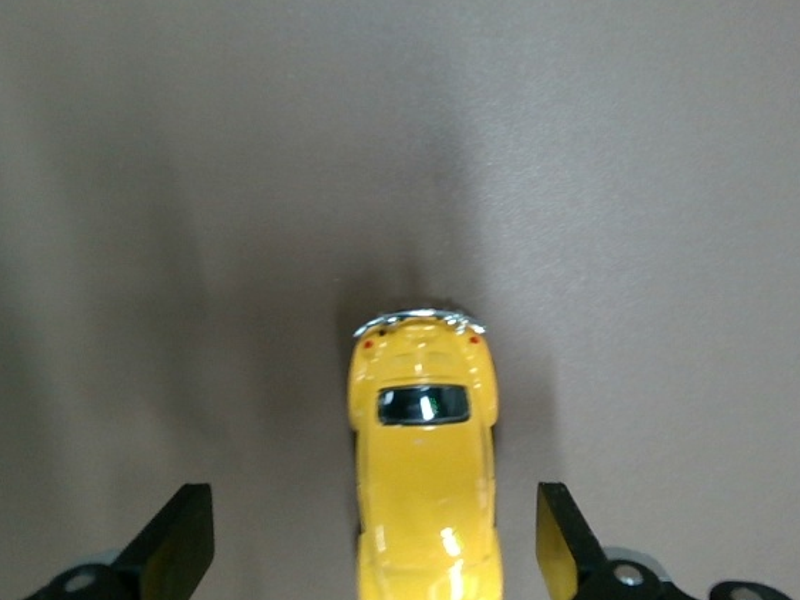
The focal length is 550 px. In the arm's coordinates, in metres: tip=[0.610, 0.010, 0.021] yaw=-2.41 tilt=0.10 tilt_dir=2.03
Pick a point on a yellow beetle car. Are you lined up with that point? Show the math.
Yellow beetle car: pixel (424, 390)
Spot straight below the gripper: (376, 494)
Error right in the picture ≈ 0.015 m
Error up in the picture ≈ 0.033 m
Picture right, in the arm's axes = (cos(yaw), sin(yaw)) = (cos(-2.41), sin(-2.41)) = (-0.744, -0.668)
Picture up, in the arm's axes = (-sin(yaw), cos(yaw)) = (0.668, -0.744)
Move = error right × picture right + error up × picture up = 0.015 × (-0.744, -0.668) + 0.033 × (0.668, -0.744) = (0.011, -0.035) m
Goal = tip + move = (0.610, 0.010) + (0.011, -0.035) = (0.621, -0.025) m
Length of the move = √(0.011² + (-0.035)²) = 0.037 m
Lined up (within 0.02 m)? 0.037 ≥ 0.02, so no
